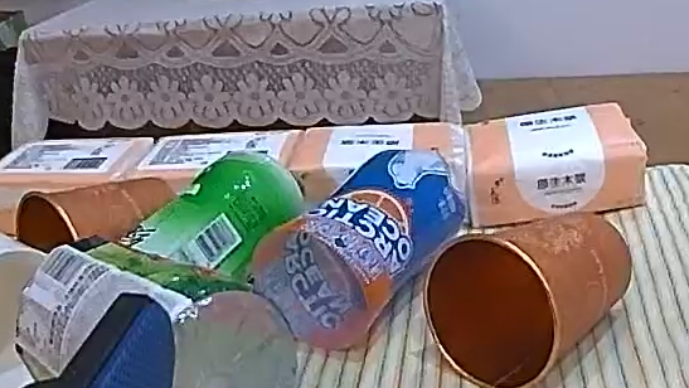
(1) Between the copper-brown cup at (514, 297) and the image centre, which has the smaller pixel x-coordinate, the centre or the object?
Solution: The centre
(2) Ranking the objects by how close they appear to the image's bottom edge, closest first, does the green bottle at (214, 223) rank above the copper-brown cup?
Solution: No
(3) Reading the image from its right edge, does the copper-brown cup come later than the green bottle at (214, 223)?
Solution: No
